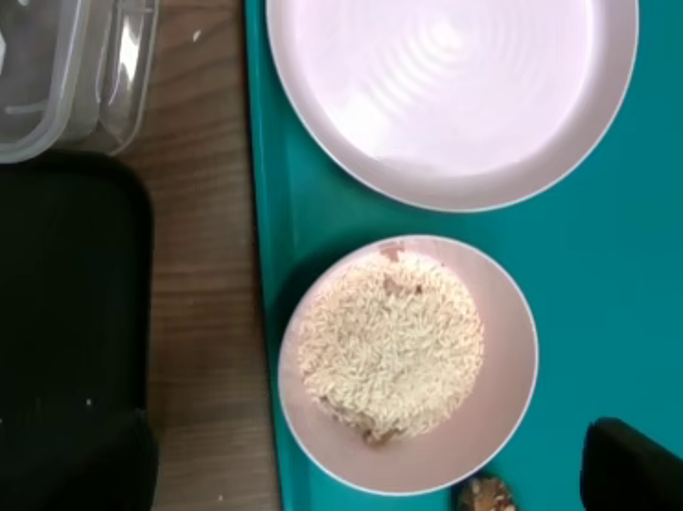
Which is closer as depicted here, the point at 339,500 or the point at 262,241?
the point at 262,241

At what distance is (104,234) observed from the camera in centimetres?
28.0

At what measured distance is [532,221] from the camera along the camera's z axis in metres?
0.320

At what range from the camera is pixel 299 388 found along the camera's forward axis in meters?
0.287

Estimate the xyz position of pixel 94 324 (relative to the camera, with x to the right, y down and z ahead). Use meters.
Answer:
(-0.114, 0.032, 0.285)

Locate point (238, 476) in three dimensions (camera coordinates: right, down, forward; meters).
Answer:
(-0.052, 0.113, 0.312)

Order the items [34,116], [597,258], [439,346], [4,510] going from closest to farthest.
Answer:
1. [4,510]
2. [34,116]
3. [439,346]
4. [597,258]

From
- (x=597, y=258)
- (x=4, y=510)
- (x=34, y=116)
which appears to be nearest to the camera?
(x=4, y=510)

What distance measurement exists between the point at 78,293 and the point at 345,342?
0.126m

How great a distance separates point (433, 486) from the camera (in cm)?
28.0

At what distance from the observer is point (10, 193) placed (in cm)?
27.1

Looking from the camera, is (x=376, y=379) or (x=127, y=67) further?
(x=376, y=379)

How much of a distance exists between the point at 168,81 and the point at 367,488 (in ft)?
0.681

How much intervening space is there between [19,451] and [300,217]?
0.170m

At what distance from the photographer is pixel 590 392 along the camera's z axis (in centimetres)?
34.0

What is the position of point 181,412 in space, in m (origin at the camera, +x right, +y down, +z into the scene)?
(-0.078, 0.077, 0.302)

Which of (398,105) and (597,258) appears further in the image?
(597,258)

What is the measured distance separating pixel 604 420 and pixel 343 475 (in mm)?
198

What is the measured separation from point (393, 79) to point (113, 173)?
0.458 ft

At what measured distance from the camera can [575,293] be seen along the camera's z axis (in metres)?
0.330

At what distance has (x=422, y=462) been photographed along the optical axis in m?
0.293

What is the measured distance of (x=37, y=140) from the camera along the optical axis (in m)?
0.182

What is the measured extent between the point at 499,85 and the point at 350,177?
0.092 metres
